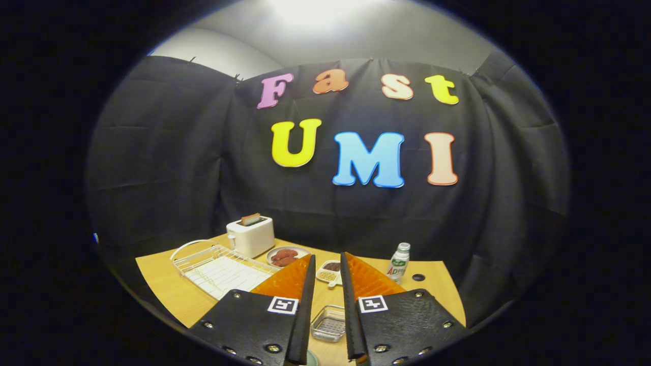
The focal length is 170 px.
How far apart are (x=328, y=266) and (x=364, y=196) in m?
0.402

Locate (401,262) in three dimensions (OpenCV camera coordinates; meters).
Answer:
(0.213, 0.249, 0.425)

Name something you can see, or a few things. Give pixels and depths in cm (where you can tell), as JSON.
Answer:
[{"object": "white wire dish rack", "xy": [218, 267]}, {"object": "light wooden tabletop", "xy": [168, 290]}, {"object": "green label", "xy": [398, 263], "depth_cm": 42.9}]

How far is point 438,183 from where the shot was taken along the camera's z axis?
68.3 centimetres

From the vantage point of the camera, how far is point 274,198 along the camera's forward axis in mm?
912

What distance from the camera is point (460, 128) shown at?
2.024 feet

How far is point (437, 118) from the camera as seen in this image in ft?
2.144

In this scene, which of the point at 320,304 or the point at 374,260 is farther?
the point at 374,260

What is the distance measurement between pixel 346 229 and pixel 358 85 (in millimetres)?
905

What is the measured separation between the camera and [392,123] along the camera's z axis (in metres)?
0.723

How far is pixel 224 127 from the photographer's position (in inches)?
37.32

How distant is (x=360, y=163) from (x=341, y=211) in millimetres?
288

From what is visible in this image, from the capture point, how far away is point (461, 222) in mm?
655

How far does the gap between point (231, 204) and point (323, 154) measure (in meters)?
0.737

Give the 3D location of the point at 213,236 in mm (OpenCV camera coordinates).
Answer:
(-850, 391, 949)

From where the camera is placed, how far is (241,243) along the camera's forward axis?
563 mm

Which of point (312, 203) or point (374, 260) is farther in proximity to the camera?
point (312, 203)

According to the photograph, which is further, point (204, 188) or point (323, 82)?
point (204, 188)
